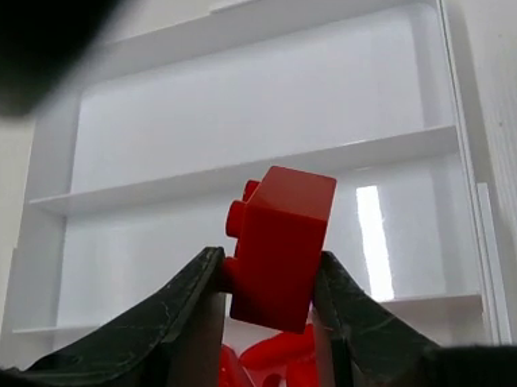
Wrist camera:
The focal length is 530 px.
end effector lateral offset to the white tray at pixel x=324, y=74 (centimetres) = 2.9 to the right
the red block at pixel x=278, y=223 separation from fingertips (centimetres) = 3.3
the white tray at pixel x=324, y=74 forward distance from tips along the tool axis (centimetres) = 17.6
